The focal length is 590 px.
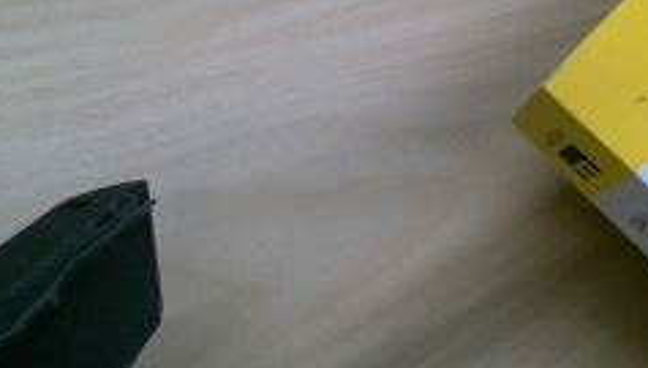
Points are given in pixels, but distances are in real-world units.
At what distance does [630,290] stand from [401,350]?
6.3 centimetres

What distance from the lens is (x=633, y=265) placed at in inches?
5.66

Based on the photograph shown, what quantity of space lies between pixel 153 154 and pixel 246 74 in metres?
0.028

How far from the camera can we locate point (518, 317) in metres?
0.132

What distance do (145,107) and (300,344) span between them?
6.0 centimetres

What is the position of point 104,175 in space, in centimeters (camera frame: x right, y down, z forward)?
(-4.3, -0.2, 12.4)

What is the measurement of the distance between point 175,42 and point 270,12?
0.98 inches

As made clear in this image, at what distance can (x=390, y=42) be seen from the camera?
15.3cm

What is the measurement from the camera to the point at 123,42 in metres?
0.136

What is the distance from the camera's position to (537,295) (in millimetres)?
135

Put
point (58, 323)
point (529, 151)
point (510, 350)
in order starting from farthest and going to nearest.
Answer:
point (529, 151), point (510, 350), point (58, 323)

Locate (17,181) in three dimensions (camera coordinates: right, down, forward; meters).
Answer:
(-0.058, -0.001, 0.120)

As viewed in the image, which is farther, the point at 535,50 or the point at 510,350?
the point at 535,50

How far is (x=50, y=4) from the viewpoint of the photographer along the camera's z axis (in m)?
0.136

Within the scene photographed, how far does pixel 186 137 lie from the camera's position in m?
0.131

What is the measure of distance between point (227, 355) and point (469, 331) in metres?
0.052

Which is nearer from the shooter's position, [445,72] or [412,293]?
[412,293]

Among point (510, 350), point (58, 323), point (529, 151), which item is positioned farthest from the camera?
point (529, 151)

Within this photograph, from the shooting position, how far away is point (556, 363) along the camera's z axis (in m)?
0.129

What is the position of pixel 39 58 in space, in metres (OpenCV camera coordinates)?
(-0.059, -0.026, 0.130)

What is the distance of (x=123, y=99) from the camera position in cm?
13.1

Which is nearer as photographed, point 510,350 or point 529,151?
point 510,350
